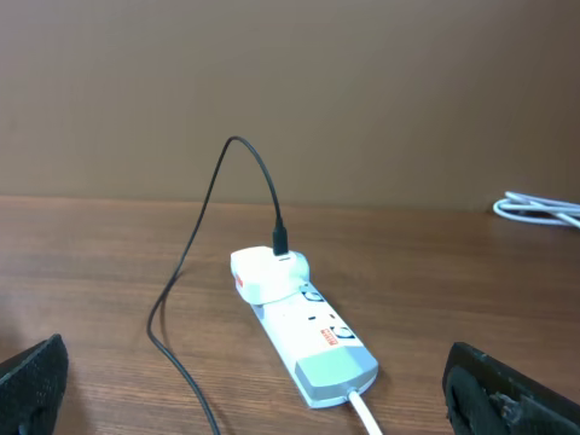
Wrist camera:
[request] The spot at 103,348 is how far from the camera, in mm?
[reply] 340
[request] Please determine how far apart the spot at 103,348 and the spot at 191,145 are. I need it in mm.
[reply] 357
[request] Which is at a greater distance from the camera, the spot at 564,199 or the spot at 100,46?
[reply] spot at 564,199
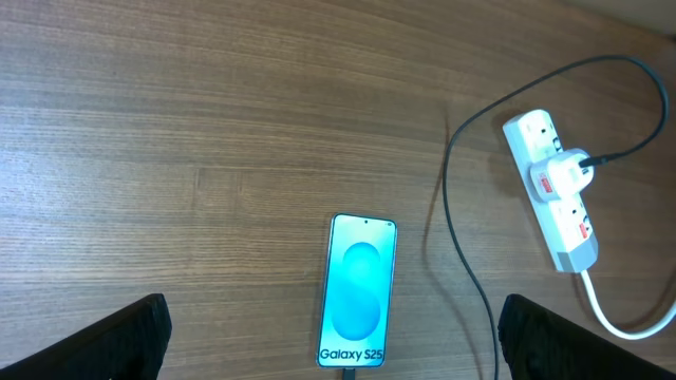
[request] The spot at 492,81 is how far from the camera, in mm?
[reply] 433
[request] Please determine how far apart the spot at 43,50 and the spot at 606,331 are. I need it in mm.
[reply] 697
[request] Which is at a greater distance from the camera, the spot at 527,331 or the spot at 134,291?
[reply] spot at 134,291
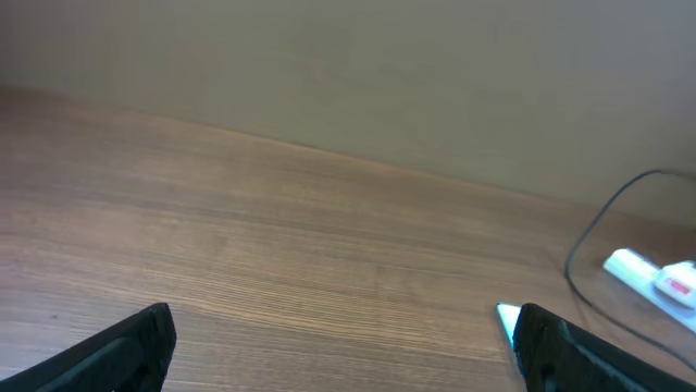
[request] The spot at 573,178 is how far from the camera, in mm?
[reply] 670
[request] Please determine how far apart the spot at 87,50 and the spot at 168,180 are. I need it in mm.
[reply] 306
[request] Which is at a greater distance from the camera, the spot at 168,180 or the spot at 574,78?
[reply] spot at 574,78
